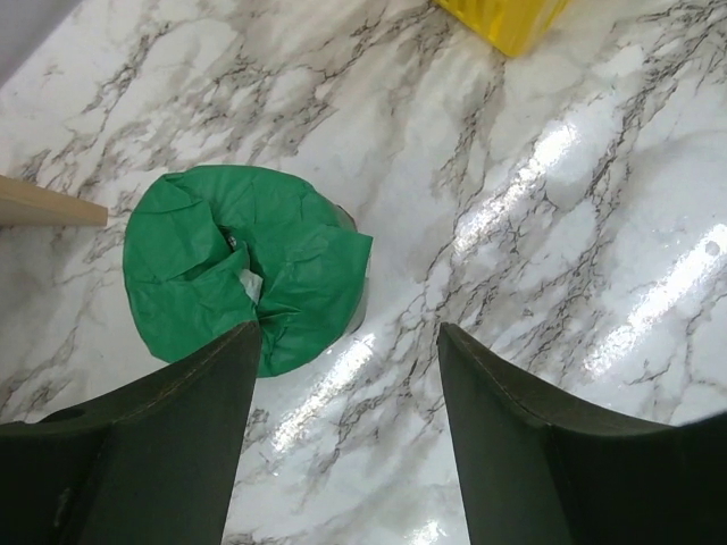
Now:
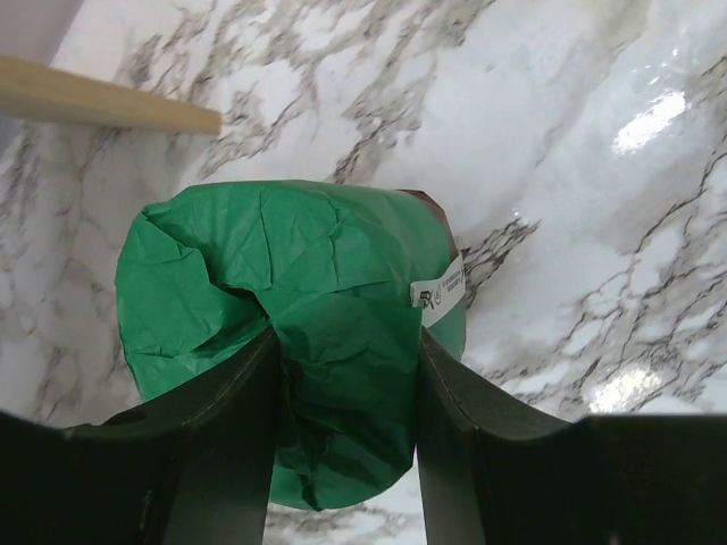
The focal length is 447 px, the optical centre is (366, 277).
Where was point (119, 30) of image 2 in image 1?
[8, 145]
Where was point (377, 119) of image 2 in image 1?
hidden
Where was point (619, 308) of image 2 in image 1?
[422, 320]
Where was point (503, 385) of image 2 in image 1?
[355, 395]
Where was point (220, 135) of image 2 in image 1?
[107, 226]
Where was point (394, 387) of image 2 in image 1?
moved
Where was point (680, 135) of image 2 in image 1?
[436, 204]
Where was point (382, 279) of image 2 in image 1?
moved
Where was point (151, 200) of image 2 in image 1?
[33, 287]
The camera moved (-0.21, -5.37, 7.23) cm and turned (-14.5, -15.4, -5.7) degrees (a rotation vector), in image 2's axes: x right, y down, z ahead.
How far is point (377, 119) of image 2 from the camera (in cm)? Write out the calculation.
Same point in image 1: hidden, so can't triangulate
Depth by eye ≈ 24.8 cm
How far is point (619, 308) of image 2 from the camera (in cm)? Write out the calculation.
Same point in image 1: (422, 320)
Lens distortion: small
Corrected for the turn = (422, 320) rotated by (14.5, 15.4, 5.7) degrees = (554, 217)
Disparity in y = 217 - 308 = -91 px
Pixels from centre = 217 - 277 = -60 px
Depth = (focal length × move down - pixels from centre × move ahead) / disparity = (447 × (-5.37) - (-60) × 7.23) / (-91) = (-2400.39 - (-433.8)) / (-91) = -1966.59 / (-91) = 21.6 cm
